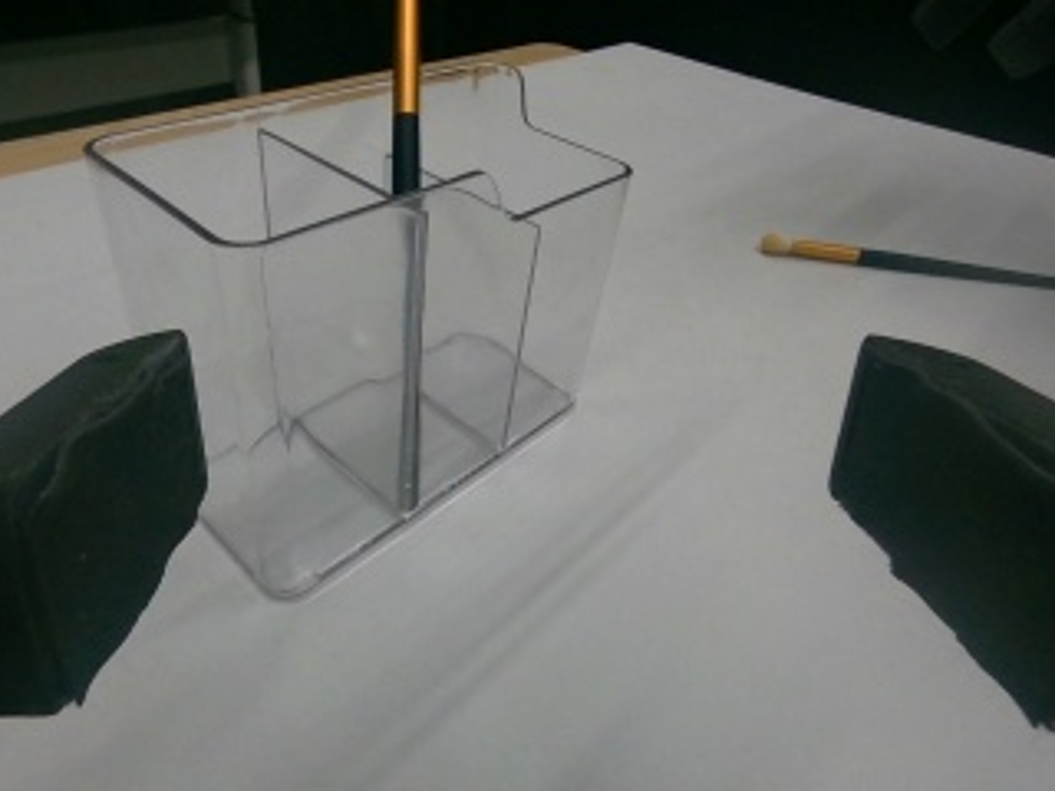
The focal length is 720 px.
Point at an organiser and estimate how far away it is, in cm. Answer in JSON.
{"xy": [384, 314], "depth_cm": 15.2}
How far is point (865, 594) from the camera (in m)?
0.199
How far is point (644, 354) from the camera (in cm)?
28.4
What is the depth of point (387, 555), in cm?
19.7
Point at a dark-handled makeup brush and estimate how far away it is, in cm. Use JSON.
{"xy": [819, 252], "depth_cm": 35.7}
